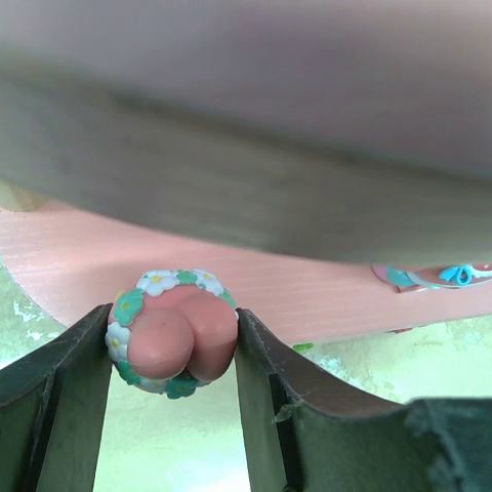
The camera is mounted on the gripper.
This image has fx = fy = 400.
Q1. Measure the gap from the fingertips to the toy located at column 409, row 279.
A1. 11.2 centimeters

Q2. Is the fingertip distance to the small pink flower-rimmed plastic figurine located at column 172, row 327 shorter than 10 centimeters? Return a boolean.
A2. True

